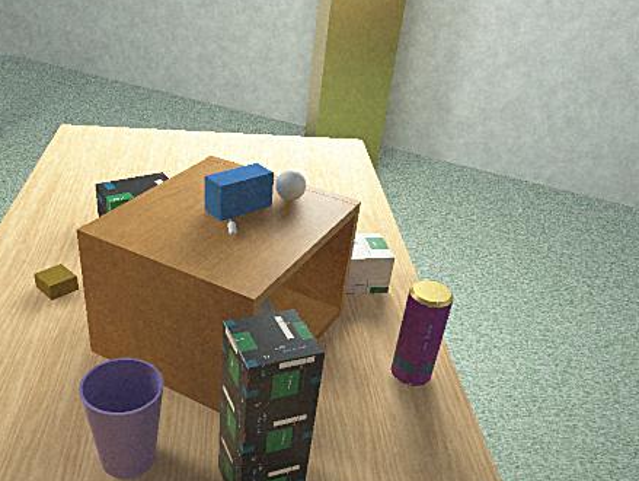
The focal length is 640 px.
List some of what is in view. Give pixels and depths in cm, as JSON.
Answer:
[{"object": "can", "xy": [421, 333], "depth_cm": 78.4}, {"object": "block", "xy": [56, 282], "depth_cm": 89.7}]

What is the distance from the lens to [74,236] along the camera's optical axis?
3.460ft

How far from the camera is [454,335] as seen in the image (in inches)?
93.77

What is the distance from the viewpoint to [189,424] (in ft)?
2.380

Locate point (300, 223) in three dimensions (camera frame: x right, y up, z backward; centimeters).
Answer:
(-2.4, 1.9, -79.5)

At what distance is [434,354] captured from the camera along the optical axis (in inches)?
31.82

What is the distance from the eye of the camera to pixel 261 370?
533mm

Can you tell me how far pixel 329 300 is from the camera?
939mm

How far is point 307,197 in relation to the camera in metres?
0.859

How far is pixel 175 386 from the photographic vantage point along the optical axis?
2.511 feet
